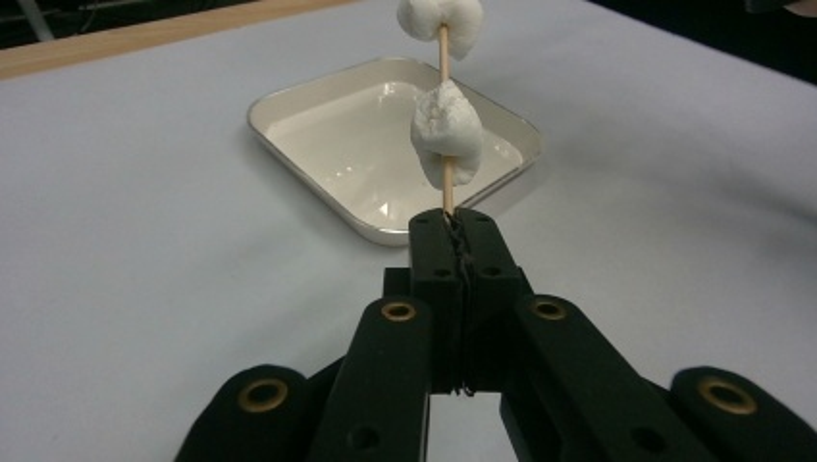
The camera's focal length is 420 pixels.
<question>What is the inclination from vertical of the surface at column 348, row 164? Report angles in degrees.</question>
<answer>90°.</answer>
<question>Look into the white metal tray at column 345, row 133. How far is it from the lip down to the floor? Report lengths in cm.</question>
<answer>1.6 cm.</answer>
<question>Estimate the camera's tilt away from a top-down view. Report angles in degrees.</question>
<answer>42°.</answer>
